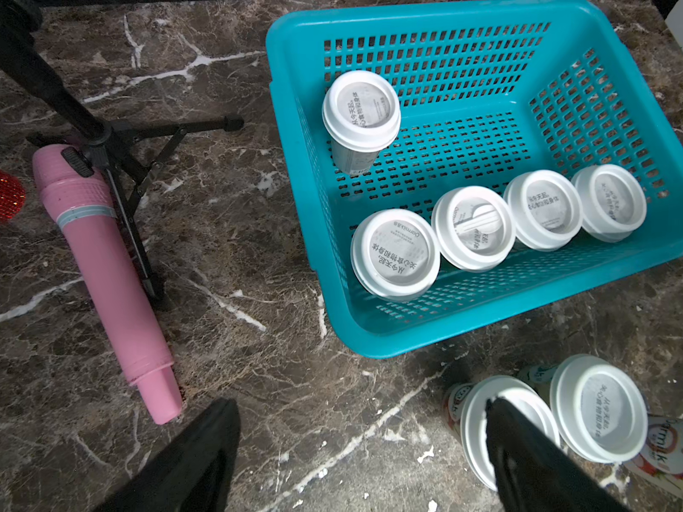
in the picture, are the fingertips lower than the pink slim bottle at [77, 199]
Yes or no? yes
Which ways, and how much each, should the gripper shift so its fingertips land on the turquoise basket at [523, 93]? right 21.0 cm, up 8.8 cm, forward 35.4 cm
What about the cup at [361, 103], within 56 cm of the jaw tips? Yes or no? yes
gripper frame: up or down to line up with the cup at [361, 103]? up
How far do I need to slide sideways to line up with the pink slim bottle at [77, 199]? left 22.9 cm
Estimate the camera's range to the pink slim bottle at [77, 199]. ~23.1 cm
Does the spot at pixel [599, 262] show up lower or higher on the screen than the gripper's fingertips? higher
